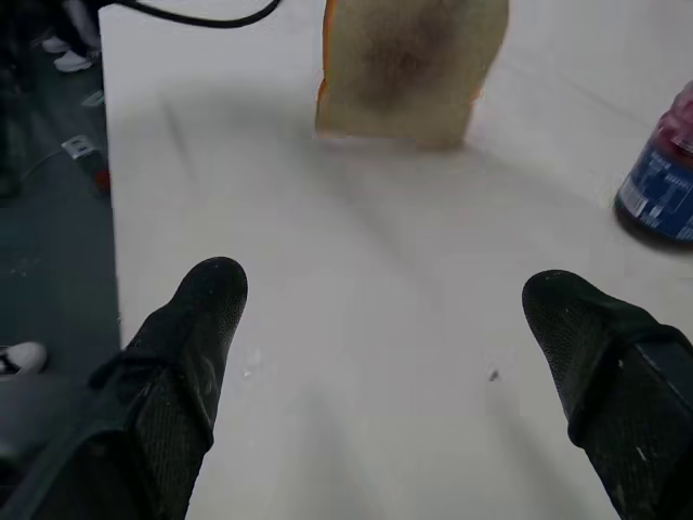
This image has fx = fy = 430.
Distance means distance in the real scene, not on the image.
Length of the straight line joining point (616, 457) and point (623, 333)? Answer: 2.1 cm
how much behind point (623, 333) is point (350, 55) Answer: 20.6 cm
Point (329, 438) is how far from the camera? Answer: 18.7 cm
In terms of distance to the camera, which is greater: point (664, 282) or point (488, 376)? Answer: point (664, 282)
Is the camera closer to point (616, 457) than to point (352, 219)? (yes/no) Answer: yes
